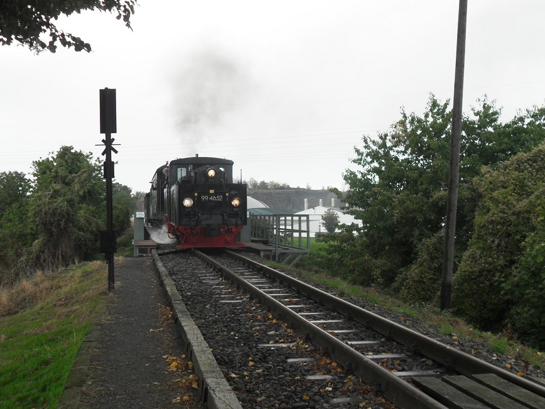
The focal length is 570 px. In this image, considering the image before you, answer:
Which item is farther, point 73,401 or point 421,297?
point 421,297

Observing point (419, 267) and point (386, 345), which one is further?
point (419, 267)

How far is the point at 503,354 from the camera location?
6389mm

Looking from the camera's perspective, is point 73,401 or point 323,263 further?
point 323,263

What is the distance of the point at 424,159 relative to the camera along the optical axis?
76.7 feet

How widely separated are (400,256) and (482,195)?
5.19 meters

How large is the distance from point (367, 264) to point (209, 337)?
668 inches

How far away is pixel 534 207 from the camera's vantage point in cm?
1466

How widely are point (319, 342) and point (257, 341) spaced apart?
830 millimetres

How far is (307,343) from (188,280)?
238 inches

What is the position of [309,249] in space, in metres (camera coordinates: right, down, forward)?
(1.29, 1.56, 19.93)

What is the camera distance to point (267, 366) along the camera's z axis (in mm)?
5827

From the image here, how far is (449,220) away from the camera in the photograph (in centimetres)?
1196

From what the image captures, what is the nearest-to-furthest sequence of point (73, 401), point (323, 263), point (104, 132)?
point (73, 401) < point (104, 132) < point (323, 263)

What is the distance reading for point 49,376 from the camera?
6.08 m

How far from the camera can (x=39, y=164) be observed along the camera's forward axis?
35.9 metres

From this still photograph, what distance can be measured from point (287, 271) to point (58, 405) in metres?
9.21

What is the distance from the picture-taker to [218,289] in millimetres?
11230

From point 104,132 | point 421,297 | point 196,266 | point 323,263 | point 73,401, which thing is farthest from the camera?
point 323,263

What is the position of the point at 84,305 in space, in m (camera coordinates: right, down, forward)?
(-3.37, 1.80, 10.29)

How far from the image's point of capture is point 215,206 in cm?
1904

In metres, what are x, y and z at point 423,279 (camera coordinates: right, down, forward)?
(5.08, 2.51, 19.01)

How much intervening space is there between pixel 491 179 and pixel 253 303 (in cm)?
1056
